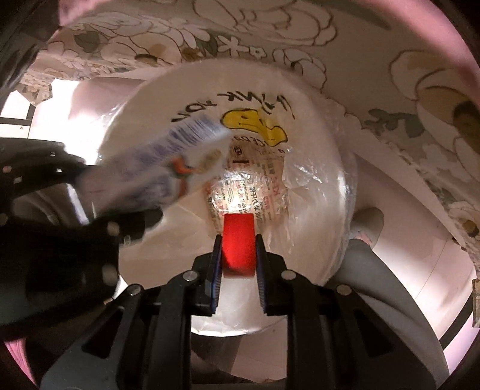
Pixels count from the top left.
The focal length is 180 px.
In order to be centred horizontally, the bin at (x=330, y=149) would have to be shifted to the left.
Vertical direction of the bin at (x=330, y=149) from the small red block at (x=239, y=240) in the frame: up
In this photo, the way the bin at (x=330, y=149) must go, left or right, to reach the small red block at (x=239, y=240) is left.
